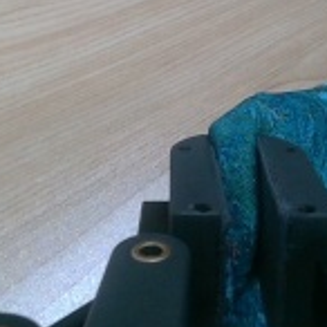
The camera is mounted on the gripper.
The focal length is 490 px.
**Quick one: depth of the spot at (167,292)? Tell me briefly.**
Somewhere near 65 mm.

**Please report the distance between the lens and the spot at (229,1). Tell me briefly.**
Estimated at 242 mm.

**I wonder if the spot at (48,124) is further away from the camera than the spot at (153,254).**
yes

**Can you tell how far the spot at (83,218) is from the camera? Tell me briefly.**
Around 152 mm.

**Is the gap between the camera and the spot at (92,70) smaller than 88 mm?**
no

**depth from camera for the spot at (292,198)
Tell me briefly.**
About 83 mm from the camera.

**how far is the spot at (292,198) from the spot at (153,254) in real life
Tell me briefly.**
Looks like 26 mm.

